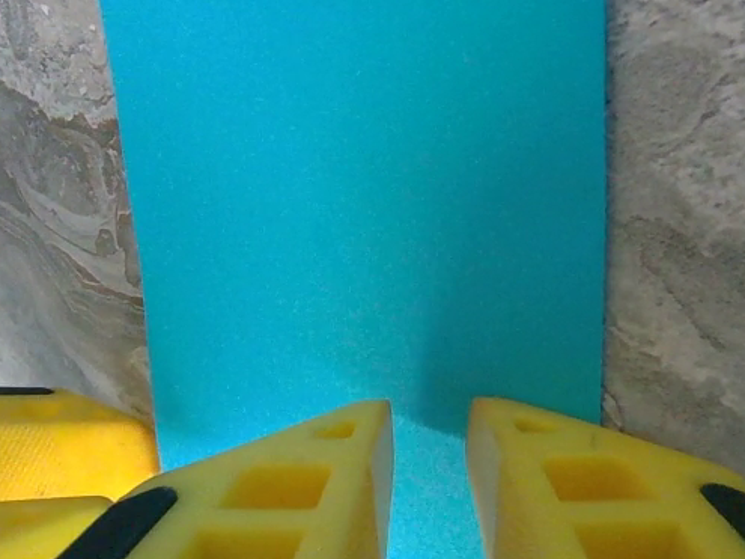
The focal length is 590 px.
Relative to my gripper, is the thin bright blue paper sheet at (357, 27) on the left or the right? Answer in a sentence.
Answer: The thin bright blue paper sheet at (357, 27) is positioned to the gripper's left.
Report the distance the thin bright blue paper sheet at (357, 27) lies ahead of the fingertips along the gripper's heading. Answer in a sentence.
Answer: Looking down the gripper's axis, the fingertips are behind the thin bright blue paper sheet at (357, 27) by 0.7 inches.
